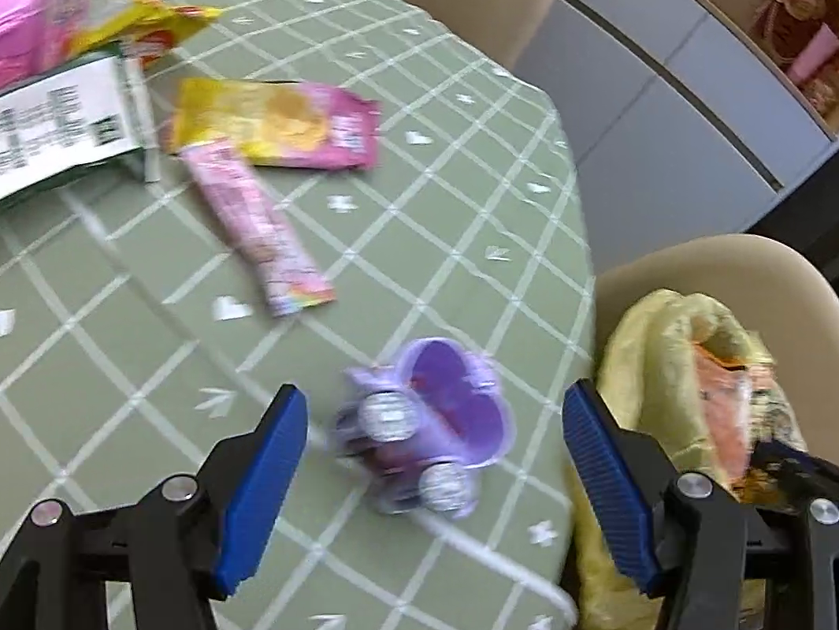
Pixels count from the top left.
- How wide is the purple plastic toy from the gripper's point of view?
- roughly 7.4 centimetres
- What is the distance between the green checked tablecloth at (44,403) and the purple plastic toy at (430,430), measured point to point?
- roughly 16.5 centimetres
